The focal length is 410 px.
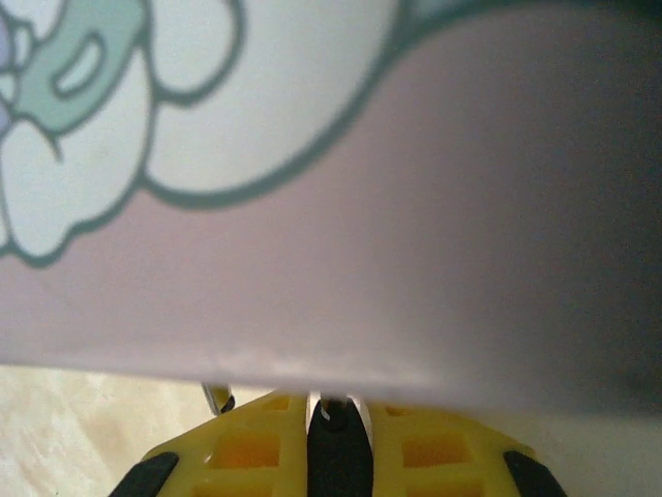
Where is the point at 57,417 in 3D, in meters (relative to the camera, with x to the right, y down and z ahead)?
(-0.114, 0.069, 0.168)

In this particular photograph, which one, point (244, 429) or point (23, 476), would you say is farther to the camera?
point (23, 476)

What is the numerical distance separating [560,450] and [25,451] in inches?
8.50

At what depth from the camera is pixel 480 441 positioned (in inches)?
2.61

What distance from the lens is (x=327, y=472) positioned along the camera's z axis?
0.071 metres

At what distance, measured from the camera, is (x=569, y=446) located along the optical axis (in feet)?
0.267

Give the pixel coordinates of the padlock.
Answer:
[333,433]

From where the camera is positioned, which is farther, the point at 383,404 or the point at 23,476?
the point at 23,476

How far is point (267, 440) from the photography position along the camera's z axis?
0.229 feet

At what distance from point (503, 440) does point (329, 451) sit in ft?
0.099

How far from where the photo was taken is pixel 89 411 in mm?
157

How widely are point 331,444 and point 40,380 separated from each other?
157 mm

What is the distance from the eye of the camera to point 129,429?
0.146 meters

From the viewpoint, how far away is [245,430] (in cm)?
7.1

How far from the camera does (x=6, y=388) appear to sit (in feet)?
0.607

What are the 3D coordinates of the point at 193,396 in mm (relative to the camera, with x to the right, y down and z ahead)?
(-44, 46, 129)

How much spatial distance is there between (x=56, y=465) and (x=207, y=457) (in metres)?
0.155

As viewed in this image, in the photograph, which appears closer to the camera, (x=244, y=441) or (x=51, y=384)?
(x=244, y=441)
